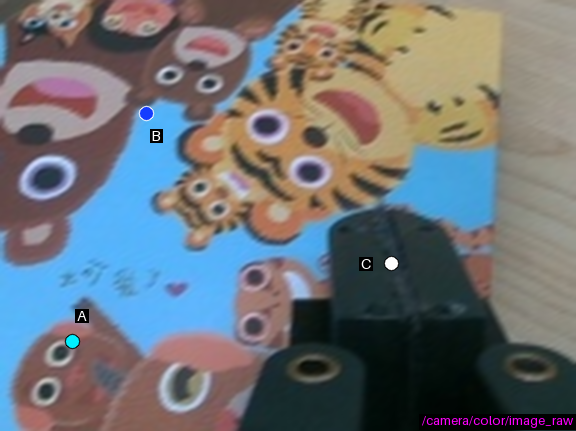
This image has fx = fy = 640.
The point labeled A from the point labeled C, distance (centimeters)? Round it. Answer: Roughly 6 cm.
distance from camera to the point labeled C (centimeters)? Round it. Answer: Roughly 9 cm.
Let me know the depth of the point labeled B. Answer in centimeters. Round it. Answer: Roughly 13 cm.
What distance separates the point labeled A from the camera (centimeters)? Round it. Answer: Roughly 11 cm.
